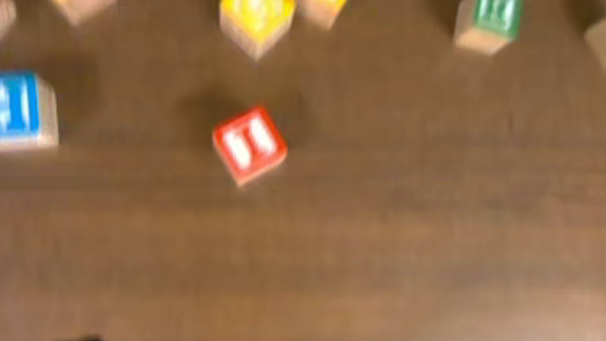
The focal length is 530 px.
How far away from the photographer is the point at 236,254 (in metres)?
0.310

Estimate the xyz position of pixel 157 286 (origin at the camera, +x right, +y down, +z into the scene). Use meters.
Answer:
(-0.079, 0.065, 0.303)

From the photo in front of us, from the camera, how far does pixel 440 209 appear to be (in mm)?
329

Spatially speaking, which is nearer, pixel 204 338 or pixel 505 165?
pixel 204 338

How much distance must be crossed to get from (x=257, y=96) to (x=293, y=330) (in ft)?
0.461

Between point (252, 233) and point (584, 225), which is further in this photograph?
point (584, 225)

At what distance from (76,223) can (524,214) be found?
27.1cm

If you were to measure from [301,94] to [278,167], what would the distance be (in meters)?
0.047

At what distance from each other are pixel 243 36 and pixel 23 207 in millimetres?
149

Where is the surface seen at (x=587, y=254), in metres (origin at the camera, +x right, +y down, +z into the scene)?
(0.196, 0.058, 0.338)

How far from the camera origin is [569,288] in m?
0.334

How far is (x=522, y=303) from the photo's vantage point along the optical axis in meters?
0.328

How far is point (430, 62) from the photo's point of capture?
342 mm

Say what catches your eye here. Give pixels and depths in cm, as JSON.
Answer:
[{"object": "nearby yellow cubes", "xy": [257, 12], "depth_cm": 30.1}]

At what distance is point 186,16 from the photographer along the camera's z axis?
324 mm

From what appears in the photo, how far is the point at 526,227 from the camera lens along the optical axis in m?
0.335

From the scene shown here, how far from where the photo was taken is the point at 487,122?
342mm
